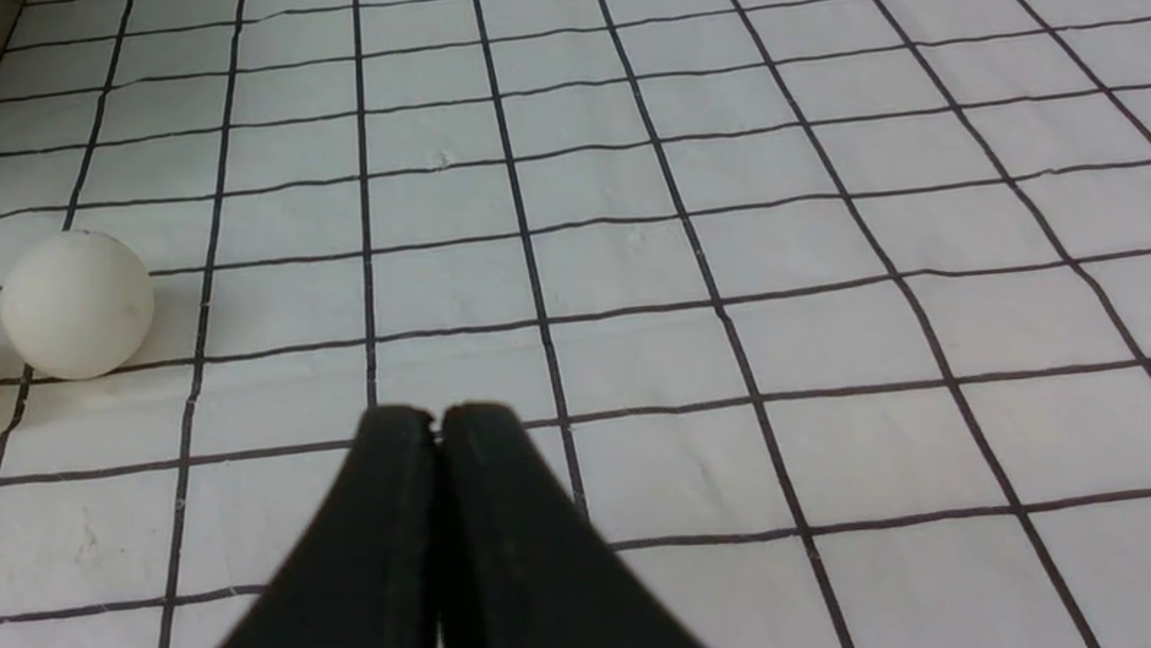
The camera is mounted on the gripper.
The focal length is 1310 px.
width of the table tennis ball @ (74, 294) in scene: 4.0 cm
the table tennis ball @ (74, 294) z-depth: 34.8 cm
